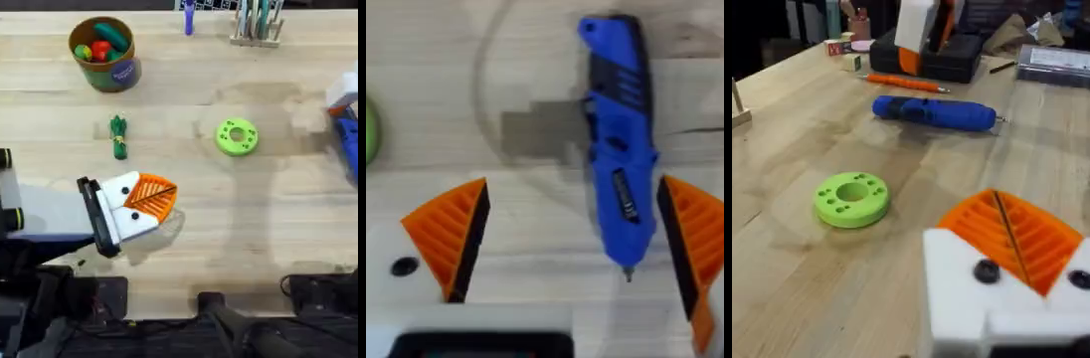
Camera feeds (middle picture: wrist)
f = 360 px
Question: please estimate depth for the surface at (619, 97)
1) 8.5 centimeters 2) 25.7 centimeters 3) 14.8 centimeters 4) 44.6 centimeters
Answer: 2)

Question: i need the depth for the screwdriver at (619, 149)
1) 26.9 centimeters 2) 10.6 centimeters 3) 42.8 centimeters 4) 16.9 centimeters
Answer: 1)

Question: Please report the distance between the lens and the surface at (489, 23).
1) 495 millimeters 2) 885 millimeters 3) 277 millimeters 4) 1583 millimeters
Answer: 3)

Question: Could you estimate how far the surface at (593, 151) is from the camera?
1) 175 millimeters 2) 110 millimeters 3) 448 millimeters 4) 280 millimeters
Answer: 4)

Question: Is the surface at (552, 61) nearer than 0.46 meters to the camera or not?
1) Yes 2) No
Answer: 1)

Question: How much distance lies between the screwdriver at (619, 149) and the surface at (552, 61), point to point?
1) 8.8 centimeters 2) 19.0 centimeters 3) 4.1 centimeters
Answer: 1)

